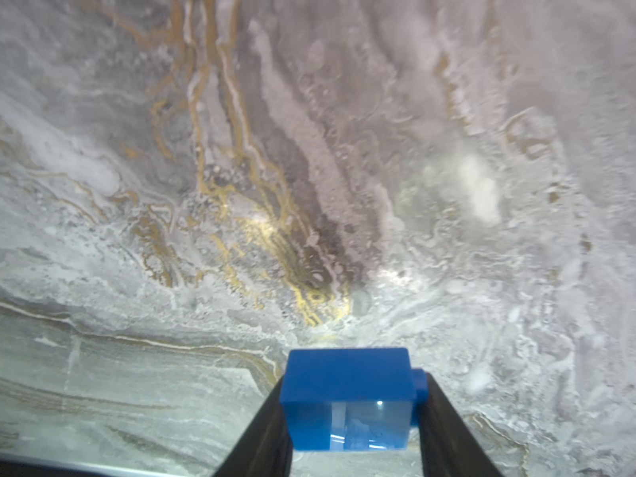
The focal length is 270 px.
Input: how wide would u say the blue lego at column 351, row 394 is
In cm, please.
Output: 4.4 centimeters
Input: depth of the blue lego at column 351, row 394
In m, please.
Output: 0.078 meters
